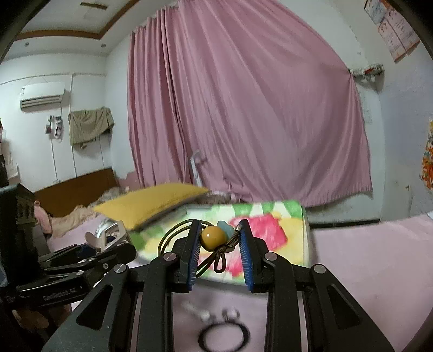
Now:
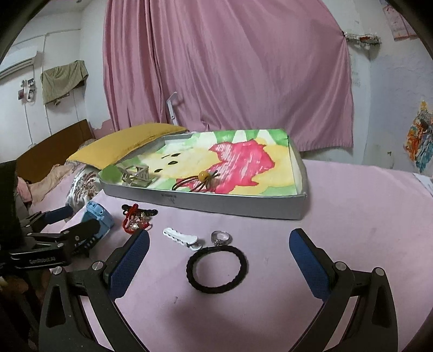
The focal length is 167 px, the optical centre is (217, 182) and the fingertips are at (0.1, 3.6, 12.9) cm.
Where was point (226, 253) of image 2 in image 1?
[233, 326]
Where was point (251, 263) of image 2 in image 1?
[253, 337]
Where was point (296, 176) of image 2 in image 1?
[305, 252]
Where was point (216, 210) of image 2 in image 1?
[229, 288]
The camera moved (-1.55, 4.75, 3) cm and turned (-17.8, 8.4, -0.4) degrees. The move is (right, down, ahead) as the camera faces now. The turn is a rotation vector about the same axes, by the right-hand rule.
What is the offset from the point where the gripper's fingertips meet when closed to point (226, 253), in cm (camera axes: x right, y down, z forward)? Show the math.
Match in image 1: (233, 326)
Lens distortion: too large to triangulate
Depth: about 15.6 cm
Right of the camera: about 0.9 cm
Down from the camera: about 7.1 cm
Offset = (right, down, depth) - fingertips = (0.9, 7.1, 15.6) - (0.1, 3.6, 12.9) = (0.8, 3.5, 2.7) cm
Between the fingers? no
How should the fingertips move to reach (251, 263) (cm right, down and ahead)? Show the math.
Match in image 1: (253, 337)
Lens distortion: too large to triangulate
Depth: about 14.3 cm
Right of the camera: about 3.2 cm
Down from the camera: about 7.6 cm
Offset = (right, down, depth) - fingertips = (3.2, 7.6, 14.3) - (0.1, 3.6, 12.9) = (3.1, 4.0, 1.4) cm
Between the fingers? no
